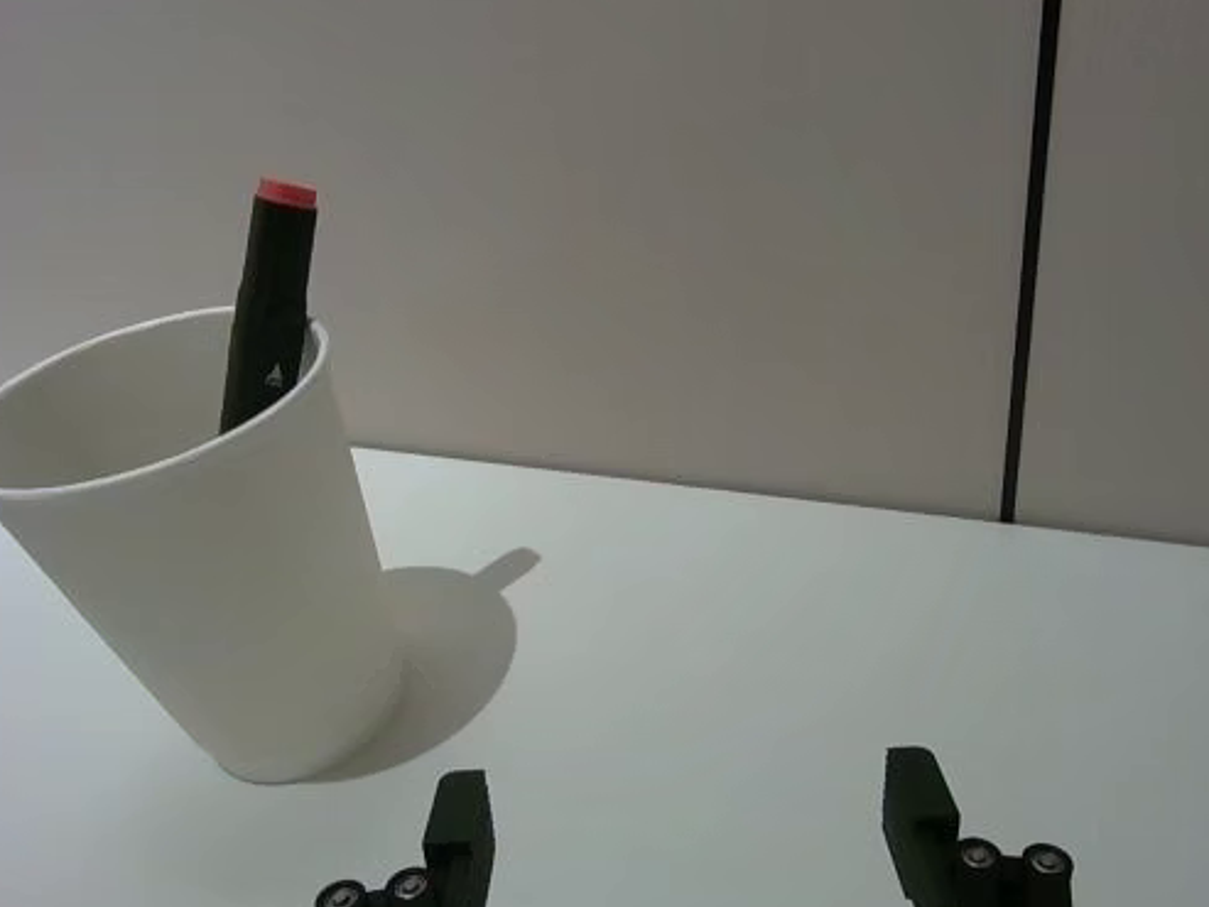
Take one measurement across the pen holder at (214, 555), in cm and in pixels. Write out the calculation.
Real size ≈ 12.6 cm
Edges: (80, 346), (400, 684)
Apparent size = sqrt((400 - 80)^2 + (684 - 346)^2) = 465 px
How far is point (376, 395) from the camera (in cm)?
41.4
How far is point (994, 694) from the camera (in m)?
0.253
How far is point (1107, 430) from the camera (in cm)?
28.9
